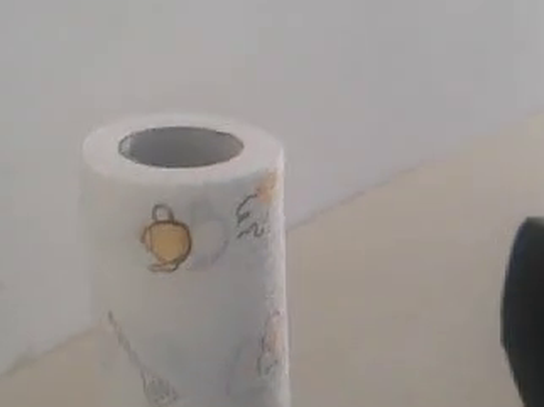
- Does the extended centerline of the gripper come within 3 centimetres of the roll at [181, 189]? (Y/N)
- N
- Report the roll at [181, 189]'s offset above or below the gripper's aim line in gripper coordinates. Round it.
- It's 0.06 metres down.
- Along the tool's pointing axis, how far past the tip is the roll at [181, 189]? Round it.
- 0.16 metres or so.
